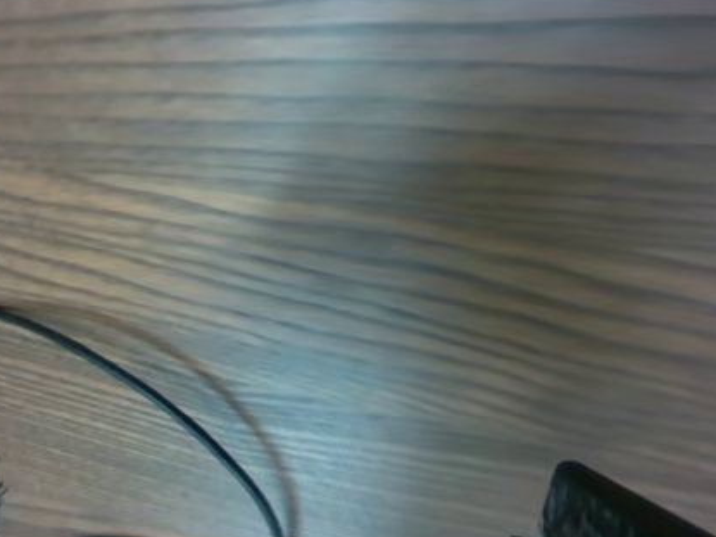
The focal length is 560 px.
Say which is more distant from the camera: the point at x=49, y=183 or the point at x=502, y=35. point at x=49, y=183
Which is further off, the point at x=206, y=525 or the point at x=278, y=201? point at x=206, y=525
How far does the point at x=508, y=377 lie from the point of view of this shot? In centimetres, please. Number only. 19.0
